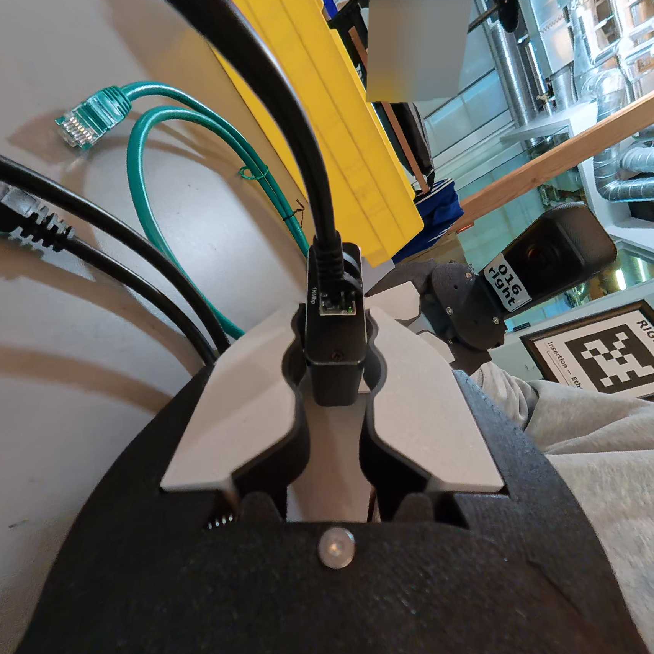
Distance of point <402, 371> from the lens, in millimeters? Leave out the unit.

91

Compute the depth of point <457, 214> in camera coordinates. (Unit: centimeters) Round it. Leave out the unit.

198

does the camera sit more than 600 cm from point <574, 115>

No.

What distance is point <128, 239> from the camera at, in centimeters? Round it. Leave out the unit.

11

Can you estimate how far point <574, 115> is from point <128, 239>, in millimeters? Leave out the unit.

4659

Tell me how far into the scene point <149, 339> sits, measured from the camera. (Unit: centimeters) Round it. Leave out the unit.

13

